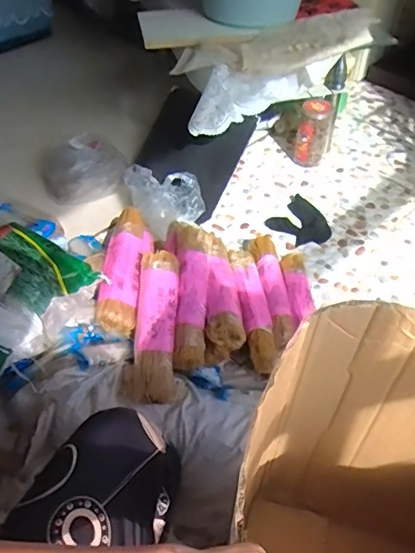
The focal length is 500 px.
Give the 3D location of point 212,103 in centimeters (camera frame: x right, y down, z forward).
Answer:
(1.5, -47.7, 140.0)

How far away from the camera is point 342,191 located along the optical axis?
65.46 inches

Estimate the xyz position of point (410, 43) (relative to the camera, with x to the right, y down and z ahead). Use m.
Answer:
(0.900, -1.030, 2.275)

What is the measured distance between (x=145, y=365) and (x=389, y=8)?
185.3cm

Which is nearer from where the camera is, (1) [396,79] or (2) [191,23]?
(2) [191,23]

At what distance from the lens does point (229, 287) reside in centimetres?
121.7

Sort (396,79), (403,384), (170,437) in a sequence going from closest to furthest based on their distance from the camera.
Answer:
1. (403,384)
2. (170,437)
3. (396,79)

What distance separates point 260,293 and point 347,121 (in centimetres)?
103.7

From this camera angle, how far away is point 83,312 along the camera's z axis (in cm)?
113.9

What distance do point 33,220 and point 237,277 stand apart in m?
0.701

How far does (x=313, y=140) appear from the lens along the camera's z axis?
169.8 cm

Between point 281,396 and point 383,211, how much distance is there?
1.103 metres

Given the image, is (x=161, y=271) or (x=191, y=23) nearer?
(x=161, y=271)

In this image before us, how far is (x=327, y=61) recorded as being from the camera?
1.409 m

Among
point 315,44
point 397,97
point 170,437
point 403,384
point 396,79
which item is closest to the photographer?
point 403,384

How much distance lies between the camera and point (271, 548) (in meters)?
0.931

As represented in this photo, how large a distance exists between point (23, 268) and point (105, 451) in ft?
1.982

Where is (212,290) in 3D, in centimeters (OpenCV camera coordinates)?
(1.1, 3.2, 116.3)

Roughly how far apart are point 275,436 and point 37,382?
0.543 metres

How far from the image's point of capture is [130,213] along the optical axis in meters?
1.285

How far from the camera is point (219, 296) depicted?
3.741 ft

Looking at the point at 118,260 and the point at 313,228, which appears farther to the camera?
the point at 313,228

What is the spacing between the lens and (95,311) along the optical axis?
1111mm
